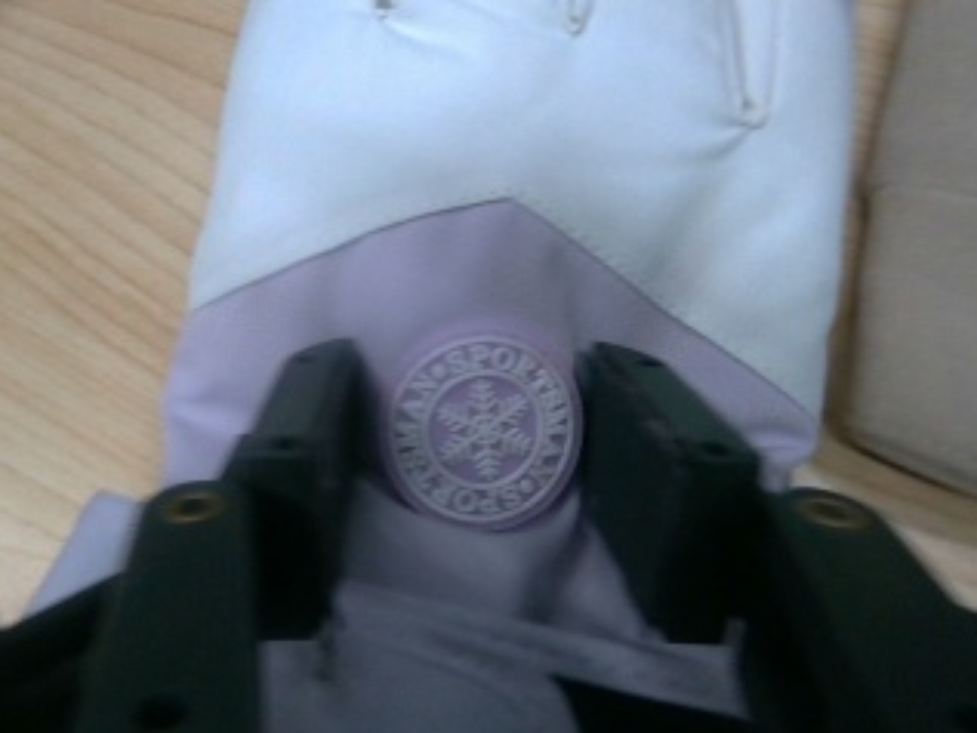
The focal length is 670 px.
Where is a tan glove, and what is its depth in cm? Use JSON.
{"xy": [953, 278], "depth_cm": 11.8}
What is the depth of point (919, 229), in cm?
12.3
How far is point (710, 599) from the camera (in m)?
0.073
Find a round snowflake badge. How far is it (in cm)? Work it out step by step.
Pixel: (485, 426)
Opposite edges: (389, 429), (577, 429)
Size in the image = 577 - 389 = 188 px
Real size ~ 2.5 cm
Depth = focal length * real size / size in the image = 670 * 2.5 / 188 = 8.9 cm
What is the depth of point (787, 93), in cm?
10.3
